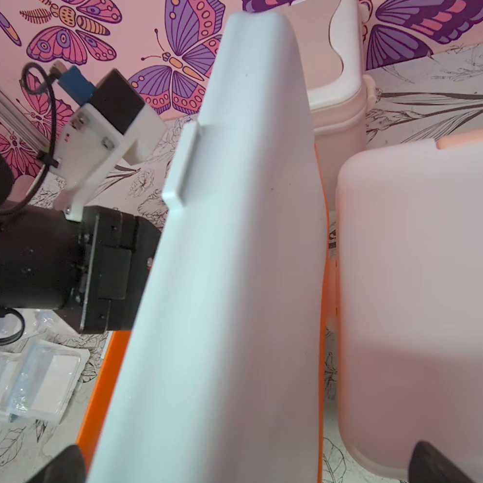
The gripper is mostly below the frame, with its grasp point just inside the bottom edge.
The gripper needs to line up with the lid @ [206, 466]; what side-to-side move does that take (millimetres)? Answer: left by 9
